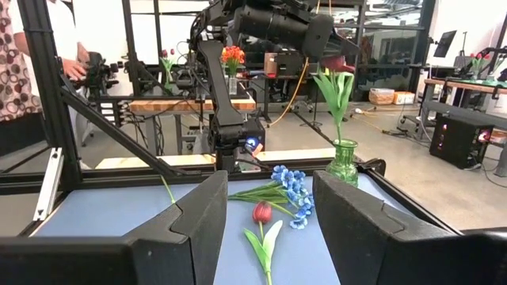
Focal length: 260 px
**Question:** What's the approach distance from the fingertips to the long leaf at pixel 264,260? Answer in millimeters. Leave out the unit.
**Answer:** 201

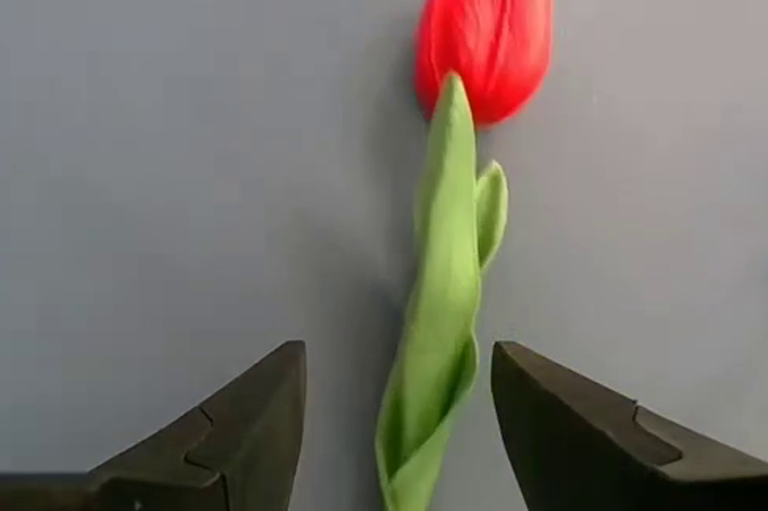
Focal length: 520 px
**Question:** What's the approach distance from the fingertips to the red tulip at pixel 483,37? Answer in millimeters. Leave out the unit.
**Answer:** 47

